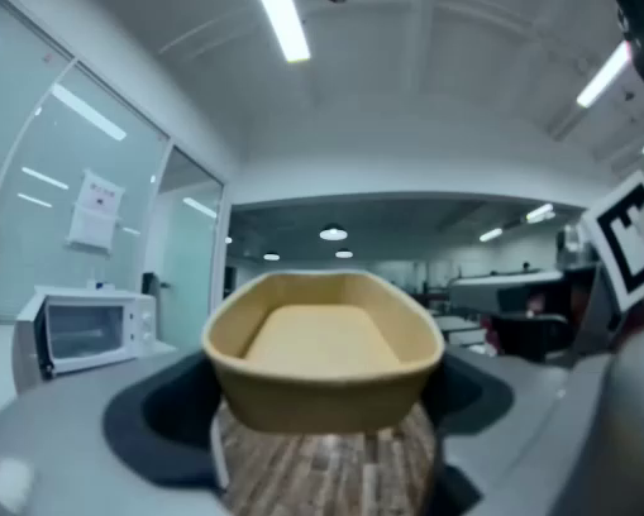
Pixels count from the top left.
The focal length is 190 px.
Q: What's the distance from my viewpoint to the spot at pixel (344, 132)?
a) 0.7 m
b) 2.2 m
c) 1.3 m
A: b
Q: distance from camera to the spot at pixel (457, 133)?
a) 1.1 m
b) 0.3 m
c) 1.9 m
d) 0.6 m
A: c
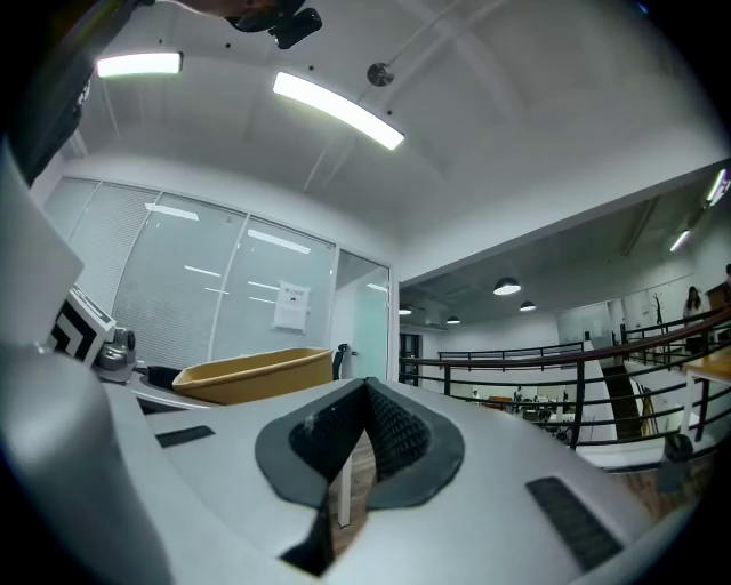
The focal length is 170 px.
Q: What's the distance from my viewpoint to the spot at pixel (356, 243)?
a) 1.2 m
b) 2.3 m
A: b
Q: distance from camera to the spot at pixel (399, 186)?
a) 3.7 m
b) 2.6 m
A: b
